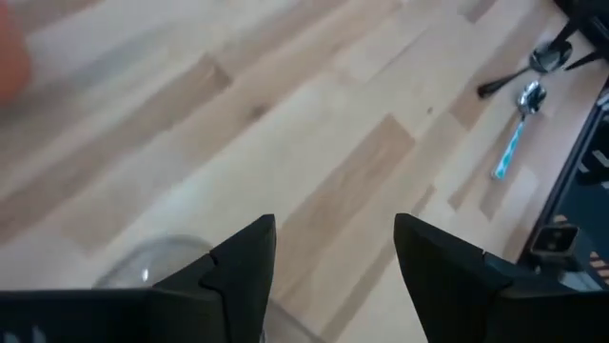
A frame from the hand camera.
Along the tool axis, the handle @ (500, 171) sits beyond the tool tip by 27 cm.
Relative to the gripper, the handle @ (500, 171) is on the right.
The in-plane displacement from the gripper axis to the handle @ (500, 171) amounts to 23 cm to the right and 7 cm down.
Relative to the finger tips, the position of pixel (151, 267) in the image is lower.
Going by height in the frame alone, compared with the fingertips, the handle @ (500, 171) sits higher.
